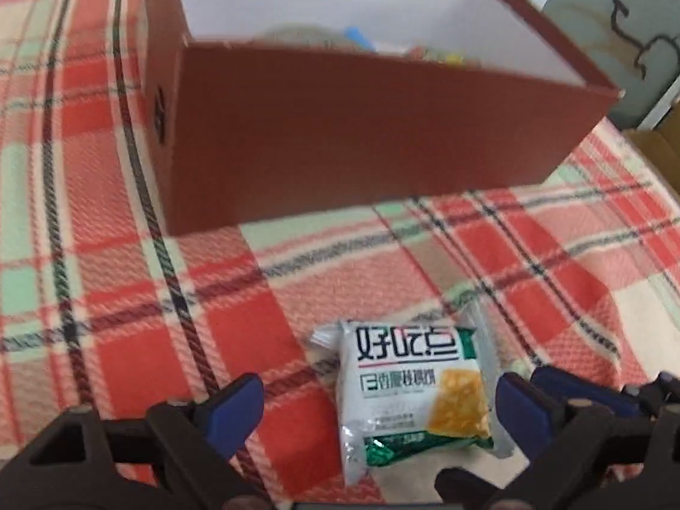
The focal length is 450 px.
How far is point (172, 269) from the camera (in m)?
0.184
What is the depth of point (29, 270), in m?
0.154
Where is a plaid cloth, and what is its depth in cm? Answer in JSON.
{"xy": [50, 294], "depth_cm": 15.3}
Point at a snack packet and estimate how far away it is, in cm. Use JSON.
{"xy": [414, 386], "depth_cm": 15.9}
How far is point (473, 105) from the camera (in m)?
0.201
